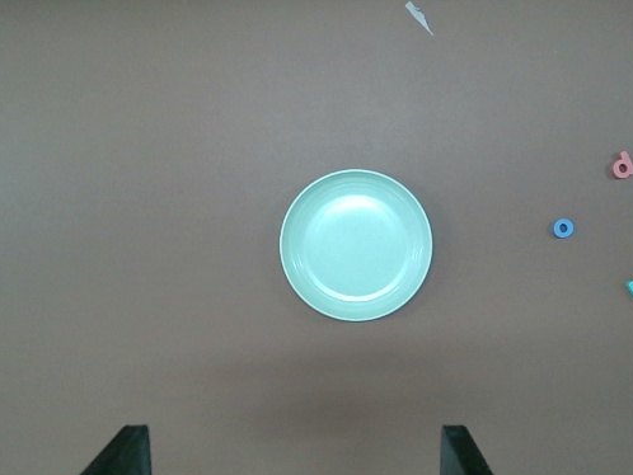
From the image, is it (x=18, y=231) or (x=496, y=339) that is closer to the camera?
(x=496, y=339)

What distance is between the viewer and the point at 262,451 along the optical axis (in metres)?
0.684

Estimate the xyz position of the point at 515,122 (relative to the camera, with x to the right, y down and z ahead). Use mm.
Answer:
(260, -150, 639)

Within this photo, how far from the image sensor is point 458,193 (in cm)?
64.9

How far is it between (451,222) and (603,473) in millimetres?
397

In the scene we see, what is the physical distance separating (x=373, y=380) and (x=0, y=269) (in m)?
0.552

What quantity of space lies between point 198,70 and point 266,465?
1.819 feet

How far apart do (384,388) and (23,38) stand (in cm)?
69.5

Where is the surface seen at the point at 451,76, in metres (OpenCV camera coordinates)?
(0.178, -0.210, 0.645)

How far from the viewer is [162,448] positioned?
69.7cm

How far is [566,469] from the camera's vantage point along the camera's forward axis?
0.648 metres

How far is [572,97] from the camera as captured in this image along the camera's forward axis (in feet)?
2.073

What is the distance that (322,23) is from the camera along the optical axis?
0.658 meters

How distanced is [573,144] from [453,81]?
177 mm

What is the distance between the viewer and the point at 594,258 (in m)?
0.636

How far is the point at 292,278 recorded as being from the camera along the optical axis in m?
0.647

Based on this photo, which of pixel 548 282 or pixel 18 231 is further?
pixel 18 231

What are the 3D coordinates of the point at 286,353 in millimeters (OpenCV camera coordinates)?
(-41, 161, 676)

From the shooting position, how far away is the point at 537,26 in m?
0.633

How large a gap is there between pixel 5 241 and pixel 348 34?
561mm
